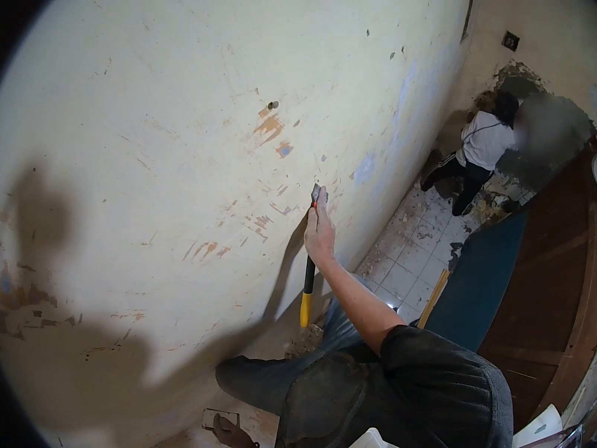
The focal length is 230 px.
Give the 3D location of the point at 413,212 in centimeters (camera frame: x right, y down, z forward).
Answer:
(138.5, -14.6, 253.4)

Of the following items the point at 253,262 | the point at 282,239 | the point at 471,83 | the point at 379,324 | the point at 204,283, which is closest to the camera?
the point at 204,283

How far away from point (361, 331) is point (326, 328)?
10.58 inches

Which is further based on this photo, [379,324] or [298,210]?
[298,210]

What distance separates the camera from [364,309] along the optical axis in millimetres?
405

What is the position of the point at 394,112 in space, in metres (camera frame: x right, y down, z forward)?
(0.297, -0.358, 0.618)

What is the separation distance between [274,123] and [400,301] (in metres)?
2.442

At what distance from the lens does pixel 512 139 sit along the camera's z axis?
1.189 metres

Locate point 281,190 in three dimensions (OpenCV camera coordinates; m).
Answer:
(-0.029, -0.055, 0.381)

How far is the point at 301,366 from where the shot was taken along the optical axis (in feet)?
1.730

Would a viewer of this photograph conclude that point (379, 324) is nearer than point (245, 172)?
No

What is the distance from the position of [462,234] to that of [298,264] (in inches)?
102.39

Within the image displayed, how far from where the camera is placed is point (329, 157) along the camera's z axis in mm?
454

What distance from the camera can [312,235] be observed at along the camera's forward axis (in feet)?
1.577

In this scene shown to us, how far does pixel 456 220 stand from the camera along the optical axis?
2.422 m

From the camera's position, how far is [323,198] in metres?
0.500

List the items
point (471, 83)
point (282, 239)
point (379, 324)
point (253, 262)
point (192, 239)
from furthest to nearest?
1. point (471, 83)
2. point (282, 239)
3. point (253, 262)
4. point (379, 324)
5. point (192, 239)

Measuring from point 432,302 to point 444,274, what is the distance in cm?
35.2

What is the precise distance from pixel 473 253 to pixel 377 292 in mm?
1114

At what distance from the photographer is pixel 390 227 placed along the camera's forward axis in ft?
8.282

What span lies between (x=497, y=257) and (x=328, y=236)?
69.33 inches

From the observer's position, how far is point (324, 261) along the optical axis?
473 millimetres

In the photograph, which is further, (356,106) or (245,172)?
(356,106)
